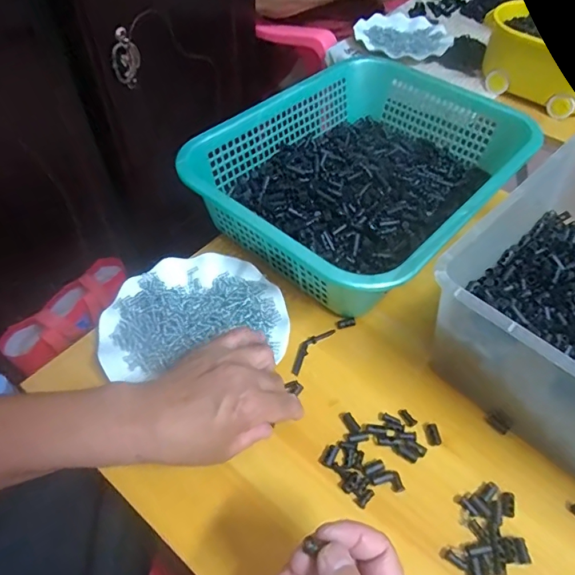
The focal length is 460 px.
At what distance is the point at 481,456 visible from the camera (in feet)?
1.350

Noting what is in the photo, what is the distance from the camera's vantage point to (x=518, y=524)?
0.371 m

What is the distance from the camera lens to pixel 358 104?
2.271 feet

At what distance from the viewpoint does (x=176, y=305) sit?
470 mm

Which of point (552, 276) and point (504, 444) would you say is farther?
point (552, 276)

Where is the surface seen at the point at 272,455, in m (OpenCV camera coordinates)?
(-0.013, 0.148, 0.404)

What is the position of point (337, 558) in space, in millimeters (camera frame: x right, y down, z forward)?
(27, 146, 247)

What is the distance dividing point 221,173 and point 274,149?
0.093m

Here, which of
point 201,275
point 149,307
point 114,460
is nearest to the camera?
point 114,460

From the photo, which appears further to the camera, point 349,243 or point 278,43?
point 278,43

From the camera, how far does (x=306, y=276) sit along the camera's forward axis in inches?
18.46

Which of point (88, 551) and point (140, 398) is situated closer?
point (140, 398)

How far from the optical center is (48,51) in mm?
638

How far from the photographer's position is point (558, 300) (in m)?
0.460

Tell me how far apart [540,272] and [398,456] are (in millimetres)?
244

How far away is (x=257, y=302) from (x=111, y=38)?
506mm

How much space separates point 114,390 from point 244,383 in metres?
0.097

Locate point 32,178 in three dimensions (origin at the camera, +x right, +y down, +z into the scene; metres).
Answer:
(-0.404, -0.173, 0.725)

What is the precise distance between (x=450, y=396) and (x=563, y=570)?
15.7 centimetres

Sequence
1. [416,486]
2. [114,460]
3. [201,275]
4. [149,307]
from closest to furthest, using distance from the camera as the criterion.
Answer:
[114,460] < [416,486] < [149,307] < [201,275]

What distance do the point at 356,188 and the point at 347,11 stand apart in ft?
2.243

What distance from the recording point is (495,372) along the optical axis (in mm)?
389

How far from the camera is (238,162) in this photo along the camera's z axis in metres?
0.582
